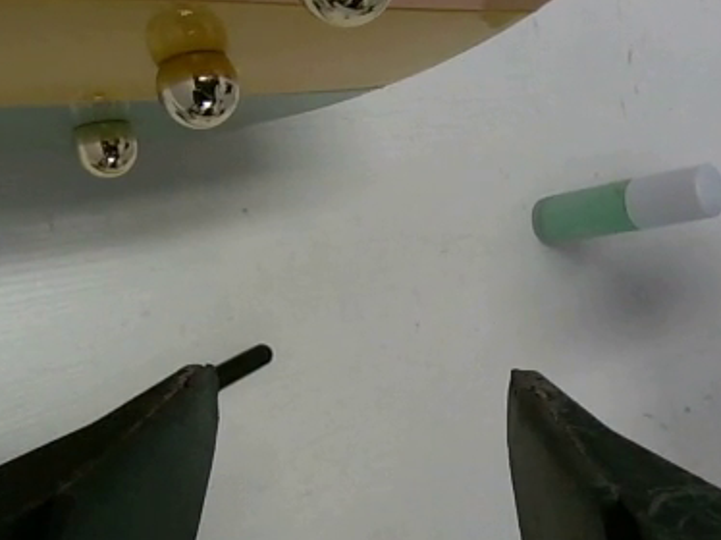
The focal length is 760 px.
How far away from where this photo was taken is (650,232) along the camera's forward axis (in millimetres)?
570

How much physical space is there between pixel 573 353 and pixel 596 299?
0.046 metres

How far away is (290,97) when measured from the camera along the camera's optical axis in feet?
0.911

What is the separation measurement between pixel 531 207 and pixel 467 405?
0.139 m

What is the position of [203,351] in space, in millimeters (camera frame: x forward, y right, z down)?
(353, -73, 38)

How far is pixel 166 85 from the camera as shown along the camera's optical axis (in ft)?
0.684

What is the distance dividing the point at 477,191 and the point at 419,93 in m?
0.069

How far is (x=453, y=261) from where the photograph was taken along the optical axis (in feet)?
1.475

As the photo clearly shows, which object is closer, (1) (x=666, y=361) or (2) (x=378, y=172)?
(2) (x=378, y=172)

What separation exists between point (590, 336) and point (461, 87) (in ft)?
0.629

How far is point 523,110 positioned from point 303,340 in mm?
225

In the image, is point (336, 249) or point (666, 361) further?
point (666, 361)

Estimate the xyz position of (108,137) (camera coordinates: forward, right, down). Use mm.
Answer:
(271, -88, -46)

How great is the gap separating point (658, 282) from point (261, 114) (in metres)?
0.380

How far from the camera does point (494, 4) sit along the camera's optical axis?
0.739 ft

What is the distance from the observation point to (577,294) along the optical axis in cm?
51.2

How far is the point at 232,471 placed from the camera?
356 millimetres

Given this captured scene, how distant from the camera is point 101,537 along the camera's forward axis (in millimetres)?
91

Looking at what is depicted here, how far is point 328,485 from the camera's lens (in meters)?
0.385

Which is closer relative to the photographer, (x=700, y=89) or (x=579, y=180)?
(x=579, y=180)

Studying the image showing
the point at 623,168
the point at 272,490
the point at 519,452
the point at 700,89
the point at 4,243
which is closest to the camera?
the point at 519,452

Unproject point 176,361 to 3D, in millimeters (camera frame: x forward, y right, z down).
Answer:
(345, -83, 42)

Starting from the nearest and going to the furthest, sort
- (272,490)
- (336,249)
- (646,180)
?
(272,490), (336,249), (646,180)
